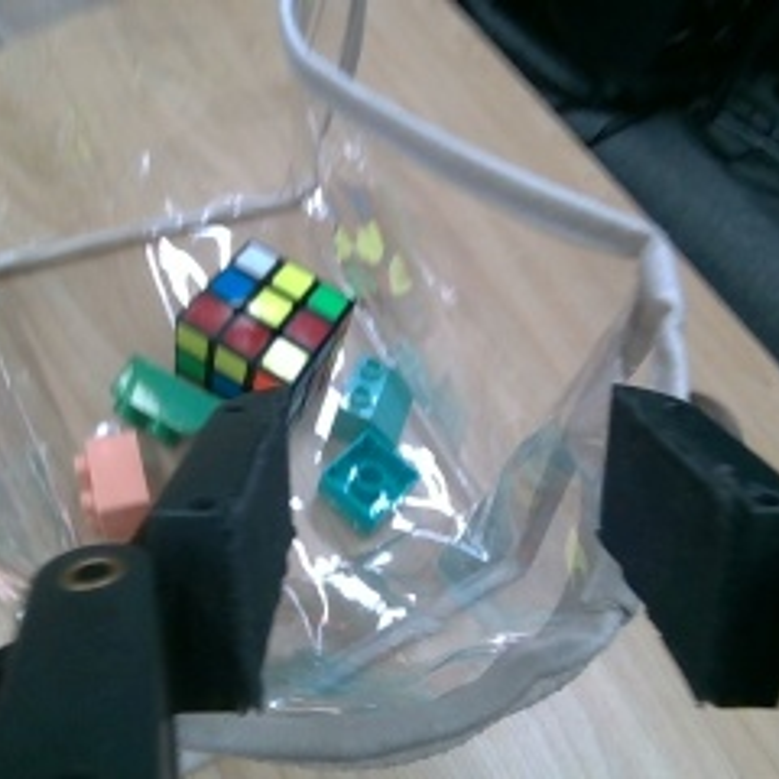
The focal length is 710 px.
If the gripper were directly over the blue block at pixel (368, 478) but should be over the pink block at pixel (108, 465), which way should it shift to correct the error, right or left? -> Left.
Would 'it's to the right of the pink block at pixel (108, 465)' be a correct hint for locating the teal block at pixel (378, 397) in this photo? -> Yes.
